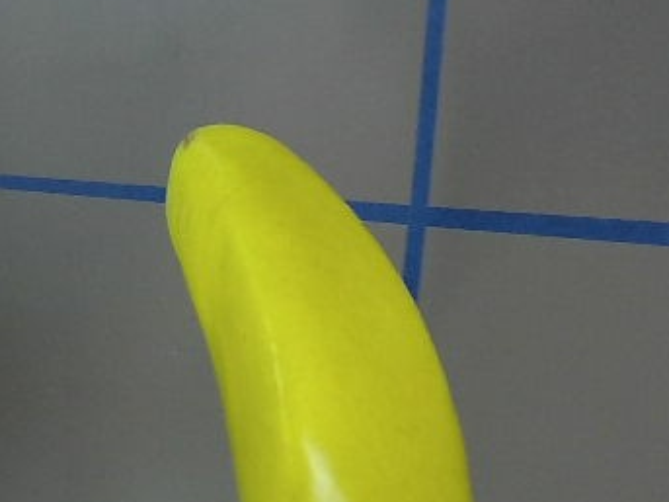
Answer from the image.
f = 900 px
1. Depth estimate for pixel <55, 313>, please. I need it in cm. Round it. Number only.
62
2. How far is pixel <630, 276> from where the picture was taken? I need it in cm. Round it. Number only.
41
3. distance camera pixel <114, 385>
I need it in cm. Round it. Number only.
58
4. what depth is pixel <498, 167> at
I need it in cm. Round it. Number only.
45
